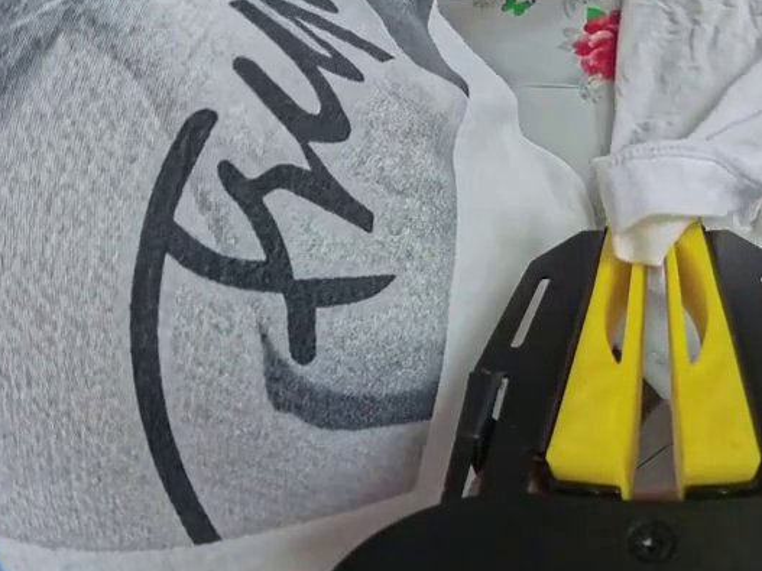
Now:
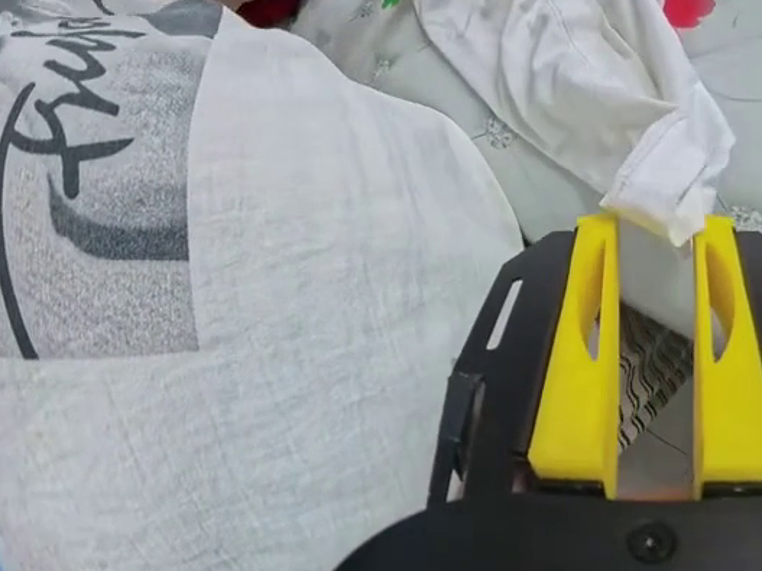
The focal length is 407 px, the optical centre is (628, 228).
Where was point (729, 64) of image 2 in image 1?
out of view
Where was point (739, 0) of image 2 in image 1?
out of view
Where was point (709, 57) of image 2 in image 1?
out of view
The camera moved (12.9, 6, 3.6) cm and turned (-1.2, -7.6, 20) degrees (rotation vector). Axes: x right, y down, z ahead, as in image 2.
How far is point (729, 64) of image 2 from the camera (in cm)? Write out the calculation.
In image 1: out of view, so can't triangulate
Depth by eye ≈ 24.6 cm
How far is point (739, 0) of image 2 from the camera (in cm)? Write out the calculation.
In image 1: out of view, so can't triangulate
Depth by eye ≈ 24.5 cm
